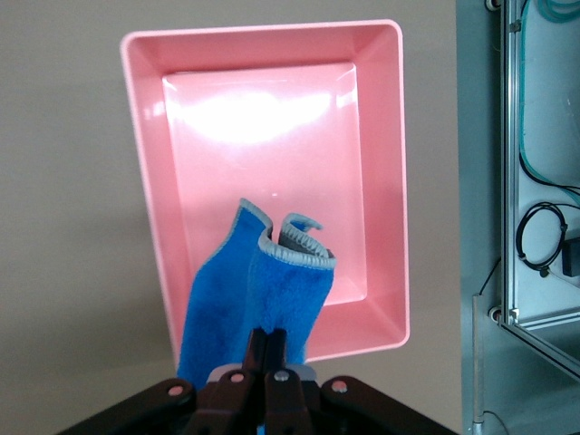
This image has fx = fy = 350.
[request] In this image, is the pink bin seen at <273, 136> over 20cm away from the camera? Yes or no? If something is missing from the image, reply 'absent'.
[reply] Yes
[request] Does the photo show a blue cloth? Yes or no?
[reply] Yes
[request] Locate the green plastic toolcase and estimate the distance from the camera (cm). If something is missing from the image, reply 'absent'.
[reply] absent
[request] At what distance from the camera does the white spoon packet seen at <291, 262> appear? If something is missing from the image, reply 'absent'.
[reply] absent
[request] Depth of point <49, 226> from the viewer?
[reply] ~39.0cm
